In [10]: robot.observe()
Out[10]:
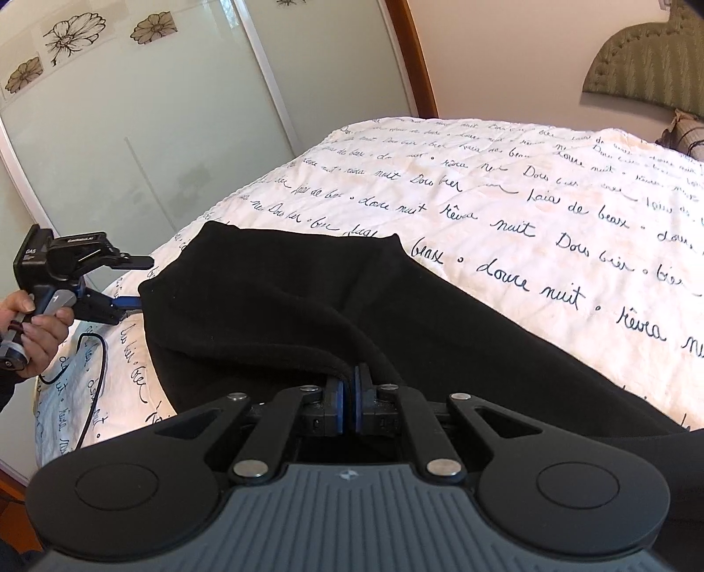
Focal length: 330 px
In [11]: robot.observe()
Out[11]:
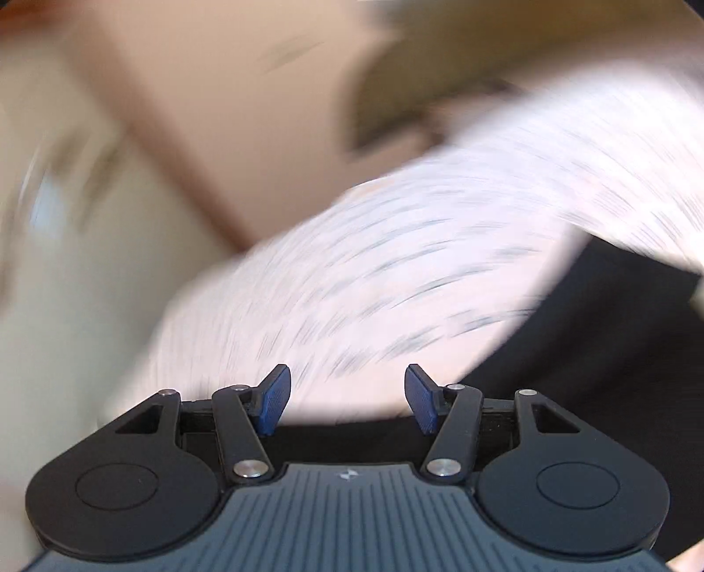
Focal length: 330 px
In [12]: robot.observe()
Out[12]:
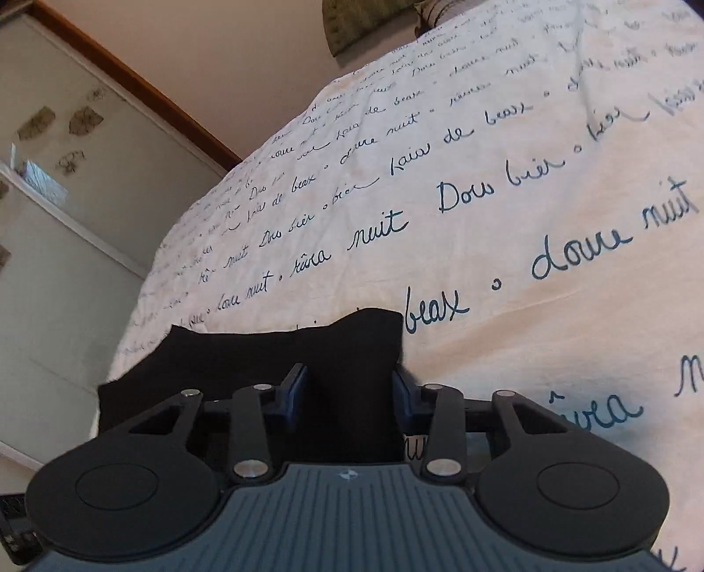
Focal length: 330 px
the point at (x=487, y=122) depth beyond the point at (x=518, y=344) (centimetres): 7.5
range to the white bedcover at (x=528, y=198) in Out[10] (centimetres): 29.8
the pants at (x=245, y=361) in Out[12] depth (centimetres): 19.0
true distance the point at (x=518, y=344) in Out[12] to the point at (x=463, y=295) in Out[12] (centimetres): 3.6
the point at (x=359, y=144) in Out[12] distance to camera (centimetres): 29.8
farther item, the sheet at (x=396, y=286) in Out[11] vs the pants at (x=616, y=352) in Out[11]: sheet
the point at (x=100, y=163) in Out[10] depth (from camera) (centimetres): 57.0
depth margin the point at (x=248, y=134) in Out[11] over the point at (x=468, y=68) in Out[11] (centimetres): 31.5
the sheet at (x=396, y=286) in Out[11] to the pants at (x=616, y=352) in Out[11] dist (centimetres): 22.4
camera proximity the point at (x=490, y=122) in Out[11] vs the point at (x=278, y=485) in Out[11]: point at (x=278, y=485) in Out[11]
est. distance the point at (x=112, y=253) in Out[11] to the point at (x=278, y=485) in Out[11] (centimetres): 131.2
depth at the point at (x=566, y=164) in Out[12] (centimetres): 13.5
